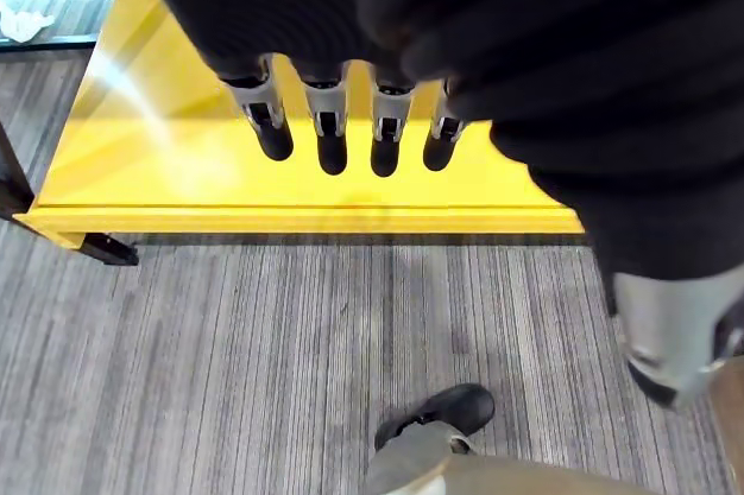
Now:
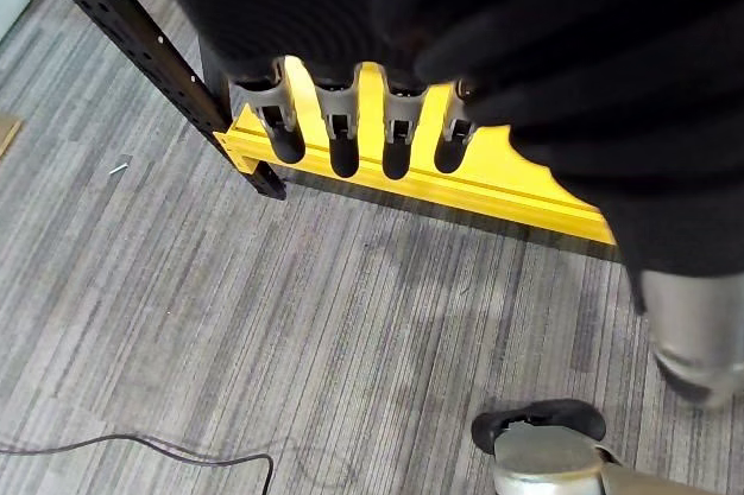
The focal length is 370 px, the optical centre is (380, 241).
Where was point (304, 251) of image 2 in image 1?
[170, 313]
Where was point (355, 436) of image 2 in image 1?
[260, 493]
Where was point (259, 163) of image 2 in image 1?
[87, 235]
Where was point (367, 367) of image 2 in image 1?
[260, 416]
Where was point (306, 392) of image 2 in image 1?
[198, 464]
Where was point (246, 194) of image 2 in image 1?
[93, 269]
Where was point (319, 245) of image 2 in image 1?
[185, 302]
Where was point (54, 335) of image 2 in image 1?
out of view
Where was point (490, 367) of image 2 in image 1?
[381, 375]
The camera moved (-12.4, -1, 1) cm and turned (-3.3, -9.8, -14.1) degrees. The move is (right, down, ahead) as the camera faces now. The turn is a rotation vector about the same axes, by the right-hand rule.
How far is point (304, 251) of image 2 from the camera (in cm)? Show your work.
Same point in image 1: (170, 313)
Lens distortion: small
With the camera's turn undone = (170, 313) rotated by (3.3, 9.8, 14.1) degrees = (240, 245)
Shift in x = 240 − 304 = -64 px
Pixels from centre = 240 − 380 = -140 px
Depth = (focal length × move right − pixels from centre × move ahead) / shift = (370 × (-12.4) − (-140) × 1) / (-64) = (-4588 − (-140)) / (-64) = -4448 / (-64) = 69.5 cm
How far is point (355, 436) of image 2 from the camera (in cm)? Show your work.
Same point in image 1: (260, 493)
Lens distortion: small
With the camera's turn undone = (260, 493) rotated by (3.3, 9.8, 14.1) degrees = (279, 426)
Shift in x = 279 − 355 = -76 px
Pixels from centre = 279 − 380 = -101 px
Depth = (focal length × move right − pixels from centre × move ahead) / shift = (370 × (-12.4) − (-101) × 1) / (-76) = (-4588 − (-101)) / (-76) = -4487 / (-76) = 59.0 cm
